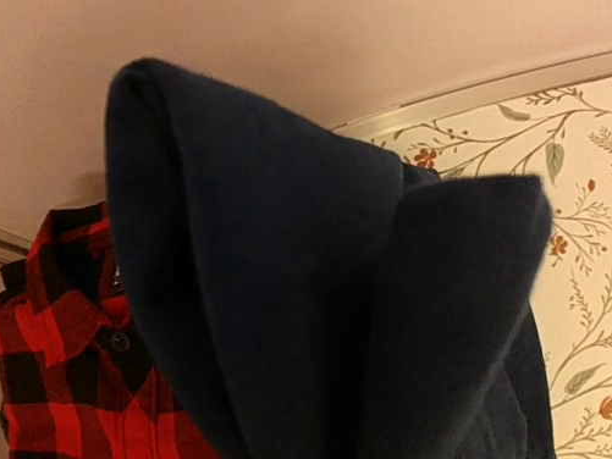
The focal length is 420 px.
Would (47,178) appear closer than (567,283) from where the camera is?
No

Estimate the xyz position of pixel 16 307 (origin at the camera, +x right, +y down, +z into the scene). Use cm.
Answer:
(-20.6, 5.4, 24.4)

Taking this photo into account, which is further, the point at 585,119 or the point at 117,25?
the point at 585,119

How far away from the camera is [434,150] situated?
28.2cm

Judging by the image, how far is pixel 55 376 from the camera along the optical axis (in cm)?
22.9

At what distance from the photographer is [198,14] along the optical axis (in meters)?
0.194

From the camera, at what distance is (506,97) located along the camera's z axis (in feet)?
0.909

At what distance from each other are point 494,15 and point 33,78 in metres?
0.284

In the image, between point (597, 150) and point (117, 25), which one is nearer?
point (117, 25)

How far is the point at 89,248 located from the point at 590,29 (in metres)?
0.382

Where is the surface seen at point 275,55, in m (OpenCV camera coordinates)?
(-0.019, -0.103, 0.233)

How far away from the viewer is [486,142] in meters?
0.272

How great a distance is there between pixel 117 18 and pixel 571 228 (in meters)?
0.299

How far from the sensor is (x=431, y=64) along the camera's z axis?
0.260 m

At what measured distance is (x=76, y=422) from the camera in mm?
218

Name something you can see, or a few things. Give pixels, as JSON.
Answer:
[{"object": "navy blue trousers", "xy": [316, 331]}]

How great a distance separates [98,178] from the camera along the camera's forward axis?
0.310m

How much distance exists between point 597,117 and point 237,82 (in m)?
0.260
